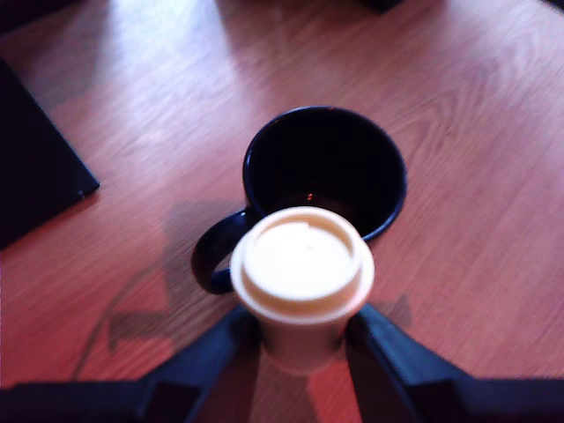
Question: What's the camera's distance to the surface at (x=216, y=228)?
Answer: 196 mm.

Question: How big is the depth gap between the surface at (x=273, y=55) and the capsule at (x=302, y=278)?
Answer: 272 mm.

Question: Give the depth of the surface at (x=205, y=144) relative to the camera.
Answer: 314 mm.

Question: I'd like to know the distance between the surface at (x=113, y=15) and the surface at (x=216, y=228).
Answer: 289 mm.

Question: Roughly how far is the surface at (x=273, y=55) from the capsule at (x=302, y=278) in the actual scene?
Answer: 313 mm.

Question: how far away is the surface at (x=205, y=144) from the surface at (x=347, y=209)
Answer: 123 mm.

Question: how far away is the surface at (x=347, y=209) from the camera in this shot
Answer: 273 mm.

